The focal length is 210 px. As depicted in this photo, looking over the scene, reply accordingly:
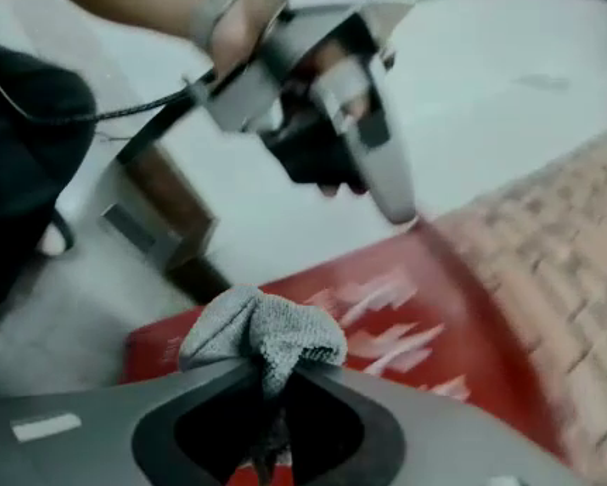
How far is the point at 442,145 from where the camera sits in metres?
0.466

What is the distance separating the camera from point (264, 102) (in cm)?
11.5

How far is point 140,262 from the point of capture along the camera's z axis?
44.7 cm

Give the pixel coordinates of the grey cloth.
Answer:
(261, 328)

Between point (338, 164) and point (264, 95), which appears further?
point (338, 164)

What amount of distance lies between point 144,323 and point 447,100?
93.1 centimetres

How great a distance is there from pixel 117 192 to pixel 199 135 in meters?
0.275

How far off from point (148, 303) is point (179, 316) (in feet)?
0.665

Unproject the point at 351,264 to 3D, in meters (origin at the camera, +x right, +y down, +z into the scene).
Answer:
(0.057, 0.025, 0.250)

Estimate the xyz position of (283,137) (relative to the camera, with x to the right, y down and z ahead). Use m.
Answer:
(-0.013, -0.078, 0.149)

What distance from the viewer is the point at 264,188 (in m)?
0.609

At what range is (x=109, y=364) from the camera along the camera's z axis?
10.80 inches

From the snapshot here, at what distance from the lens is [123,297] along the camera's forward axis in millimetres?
369

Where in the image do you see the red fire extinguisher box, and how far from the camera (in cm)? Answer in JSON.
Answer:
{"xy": [423, 310], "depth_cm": 17.3}

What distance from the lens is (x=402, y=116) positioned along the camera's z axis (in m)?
0.467

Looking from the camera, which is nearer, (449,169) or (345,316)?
(345,316)

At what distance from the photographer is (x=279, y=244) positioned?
540 millimetres

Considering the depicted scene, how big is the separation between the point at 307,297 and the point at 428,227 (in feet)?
0.542

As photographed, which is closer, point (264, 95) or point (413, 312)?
point (264, 95)
